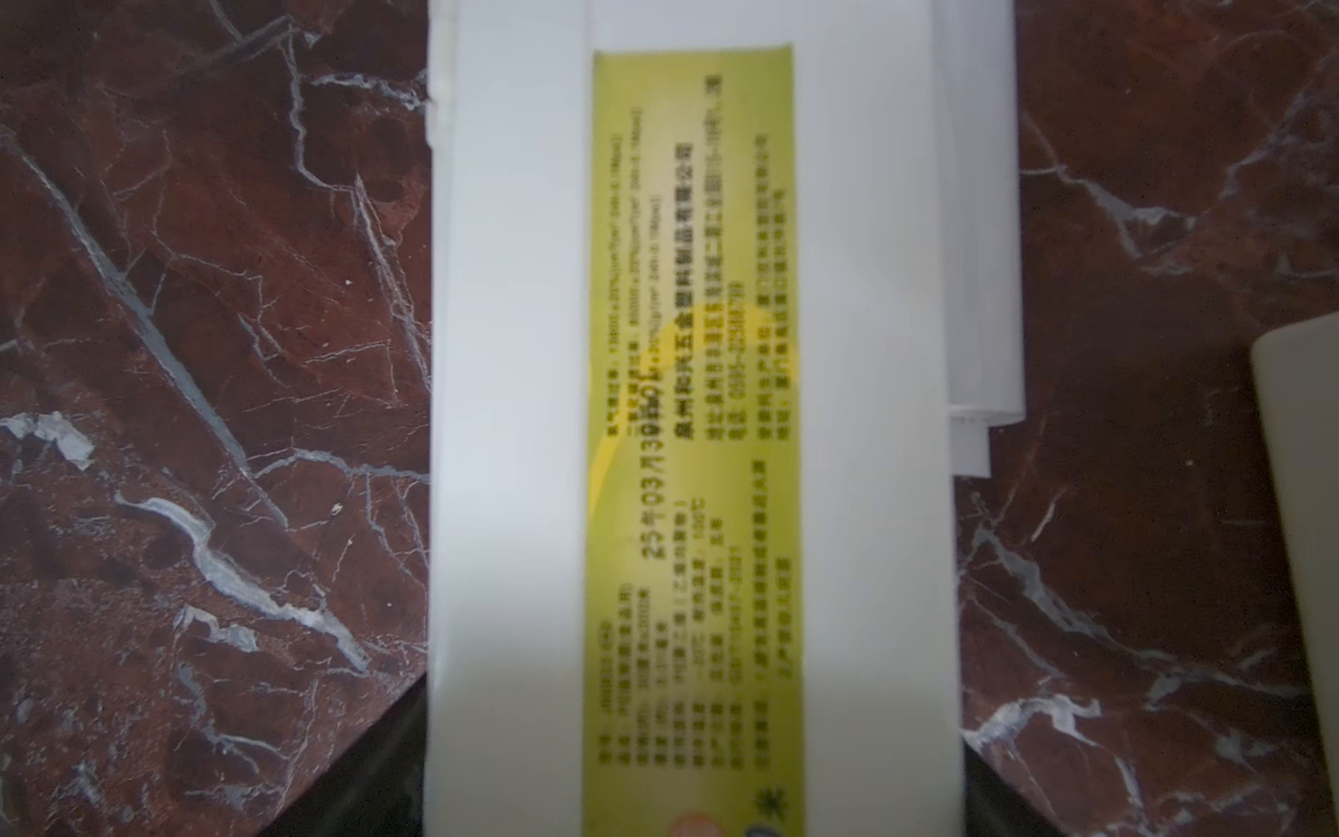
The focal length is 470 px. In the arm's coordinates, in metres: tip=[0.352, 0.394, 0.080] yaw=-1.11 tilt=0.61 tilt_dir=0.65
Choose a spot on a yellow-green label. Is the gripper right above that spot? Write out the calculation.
Yellow-green label: pixel (694, 687)
Spot straight below the gripper: (656, 689)
Offset right in the image ≈ 0.010 m
Offset up in the image ≈ 0.013 m
Image right, in the arm's axes = (cos(yaw), sin(yaw)) = (cos(-1.11), sin(-1.11)) = (0.445, -0.896)
Image up, in the arm's axes = (-sin(yaw), cos(yaw)) = (0.896, 0.445)
Move = offset right × image right + offset up × image up = 0.010 × (0.445, -0.896) + 0.013 × (0.896, 0.445) = (0.016, -0.003) m
New position = tip + move = (0.352, 0.394) + (0.016, -0.003) = (0.368, 0.391) m
Length of the move = √(0.016² + (-0.003)²) = 0.016 m
Lined up (within 0.02 m)? 0.016 < 0.02, so yes
